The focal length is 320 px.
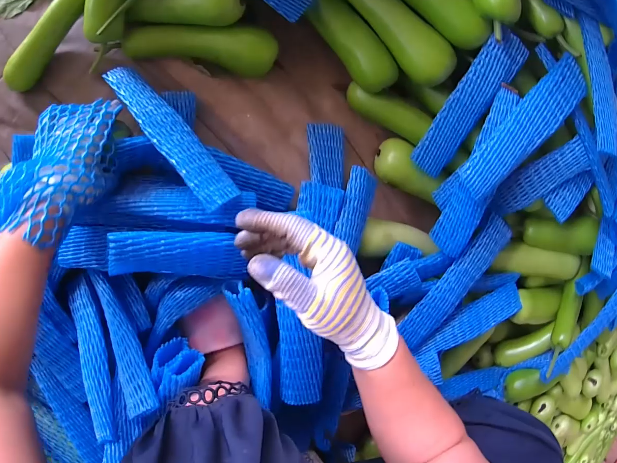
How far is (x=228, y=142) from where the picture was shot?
0.422 m

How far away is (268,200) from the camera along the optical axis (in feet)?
1.369

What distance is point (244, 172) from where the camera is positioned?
1.277 ft

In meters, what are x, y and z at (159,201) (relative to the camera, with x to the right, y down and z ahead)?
(-0.169, -0.036, 0.337)

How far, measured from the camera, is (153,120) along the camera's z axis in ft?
1.022

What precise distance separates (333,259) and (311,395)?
0.229m

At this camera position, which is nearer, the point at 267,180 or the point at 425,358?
the point at 267,180

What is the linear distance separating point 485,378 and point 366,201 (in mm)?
441

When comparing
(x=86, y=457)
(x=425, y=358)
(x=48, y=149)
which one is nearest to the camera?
(x=48, y=149)

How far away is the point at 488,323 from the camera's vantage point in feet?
1.489

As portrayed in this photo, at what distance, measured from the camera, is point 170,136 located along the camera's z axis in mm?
314

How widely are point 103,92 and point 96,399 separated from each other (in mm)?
416

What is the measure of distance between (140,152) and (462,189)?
1.396ft

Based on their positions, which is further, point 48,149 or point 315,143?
point 315,143

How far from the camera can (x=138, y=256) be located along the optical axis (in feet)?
0.907

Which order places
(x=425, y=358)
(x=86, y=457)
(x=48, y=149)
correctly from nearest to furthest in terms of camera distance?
1. (x=48, y=149)
2. (x=86, y=457)
3. (x=425, y=358)

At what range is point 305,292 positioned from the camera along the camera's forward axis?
22.5cm

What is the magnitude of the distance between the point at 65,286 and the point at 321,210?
0.371 m

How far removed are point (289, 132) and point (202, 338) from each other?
0.311m

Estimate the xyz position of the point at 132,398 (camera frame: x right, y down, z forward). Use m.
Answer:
(-0.183, 0.188, 0.276)

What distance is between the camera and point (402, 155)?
45.3 cm

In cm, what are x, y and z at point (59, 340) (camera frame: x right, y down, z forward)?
(-30.4, 14.1, 29.3)

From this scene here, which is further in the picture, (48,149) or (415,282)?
(415,282)
